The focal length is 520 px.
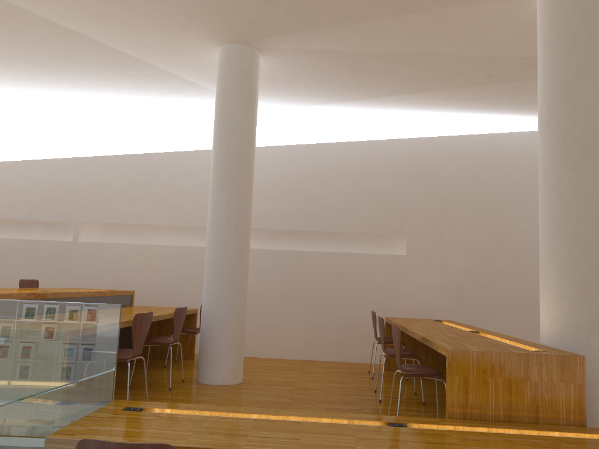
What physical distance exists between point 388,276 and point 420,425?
3927 millimetres

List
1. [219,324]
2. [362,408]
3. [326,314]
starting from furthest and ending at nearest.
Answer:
[326,314] > [219,324] > [362,408]

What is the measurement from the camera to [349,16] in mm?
4416

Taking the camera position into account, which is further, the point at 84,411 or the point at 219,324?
the point at 219,324

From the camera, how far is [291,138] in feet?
23.1

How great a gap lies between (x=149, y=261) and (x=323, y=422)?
4582mm

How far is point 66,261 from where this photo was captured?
22.5 ft

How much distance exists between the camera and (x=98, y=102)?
6936mm

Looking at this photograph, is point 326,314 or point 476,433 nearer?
point 476,433

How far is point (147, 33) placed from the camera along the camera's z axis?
5.08 m

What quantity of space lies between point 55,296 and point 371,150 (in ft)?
13.7

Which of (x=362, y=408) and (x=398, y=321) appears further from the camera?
(x=398, y=321)

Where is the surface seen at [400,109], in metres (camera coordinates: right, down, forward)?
(1.30, -1.47, 6.64)

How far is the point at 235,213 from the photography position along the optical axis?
4.91 m

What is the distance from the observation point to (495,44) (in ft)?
15.5

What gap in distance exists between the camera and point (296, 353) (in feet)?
21.6

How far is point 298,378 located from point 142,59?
151 inches

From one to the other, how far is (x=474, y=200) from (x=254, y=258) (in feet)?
9.64

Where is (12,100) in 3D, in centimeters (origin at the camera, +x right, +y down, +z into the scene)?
(-389, -168, 704)

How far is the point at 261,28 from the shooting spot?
15.6 ft

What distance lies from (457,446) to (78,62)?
5.56 metres

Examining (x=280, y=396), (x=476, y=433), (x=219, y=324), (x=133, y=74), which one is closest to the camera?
(x=476, y=433)

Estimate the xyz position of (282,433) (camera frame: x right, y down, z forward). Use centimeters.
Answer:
(-8, 99, 246)
